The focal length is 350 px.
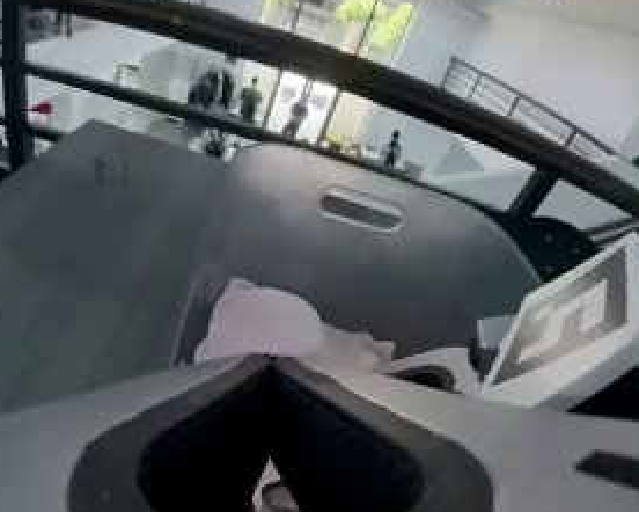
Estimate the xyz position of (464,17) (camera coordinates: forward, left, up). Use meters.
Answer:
(5.699, -3.006, 4.504)

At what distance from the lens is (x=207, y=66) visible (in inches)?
256.69

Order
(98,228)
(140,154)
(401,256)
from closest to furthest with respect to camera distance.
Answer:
(401,256) < (98,228) < (140,154)

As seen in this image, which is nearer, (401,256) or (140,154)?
(401,256)

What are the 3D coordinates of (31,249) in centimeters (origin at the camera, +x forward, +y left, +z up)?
(34.1, 34.5, -0.5)

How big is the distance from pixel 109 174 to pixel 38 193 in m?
0.121

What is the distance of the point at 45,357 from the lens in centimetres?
27.7

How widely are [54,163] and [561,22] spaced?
6.545 m

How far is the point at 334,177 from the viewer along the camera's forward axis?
0.307m

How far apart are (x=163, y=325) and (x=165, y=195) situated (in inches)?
9.38

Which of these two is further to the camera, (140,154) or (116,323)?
(140,154)

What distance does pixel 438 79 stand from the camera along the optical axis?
6649 mm

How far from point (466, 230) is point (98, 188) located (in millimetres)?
497

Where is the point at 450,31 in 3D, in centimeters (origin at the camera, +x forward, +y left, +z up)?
(591.2, -274.3, 430.7)

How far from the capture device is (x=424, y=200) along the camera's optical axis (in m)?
0.329

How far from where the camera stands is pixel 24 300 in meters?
0.300

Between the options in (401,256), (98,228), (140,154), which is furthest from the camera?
(140,154)

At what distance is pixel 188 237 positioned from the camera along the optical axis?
0.471 m

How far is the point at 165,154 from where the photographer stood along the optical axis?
59.7 cm

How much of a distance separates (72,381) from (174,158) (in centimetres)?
44.5

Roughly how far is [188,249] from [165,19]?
0.480 m

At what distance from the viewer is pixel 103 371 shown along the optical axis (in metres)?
0.298
